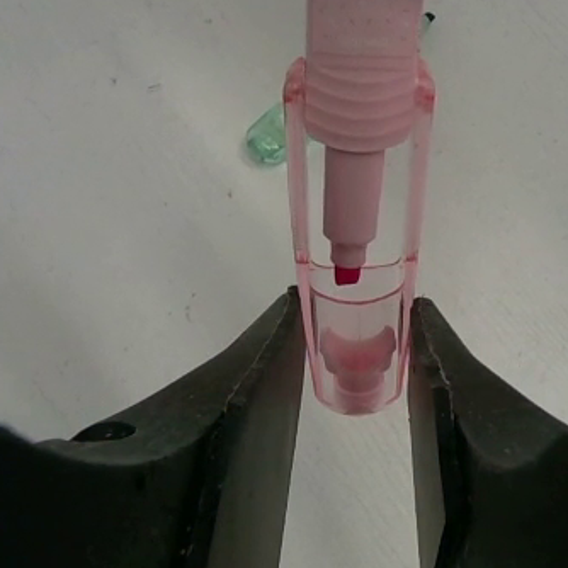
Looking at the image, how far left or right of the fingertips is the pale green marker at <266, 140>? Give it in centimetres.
4.9 cm to the left

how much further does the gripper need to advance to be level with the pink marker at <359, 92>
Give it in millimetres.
11 mm

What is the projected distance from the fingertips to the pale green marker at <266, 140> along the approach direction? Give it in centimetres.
14.4 cm

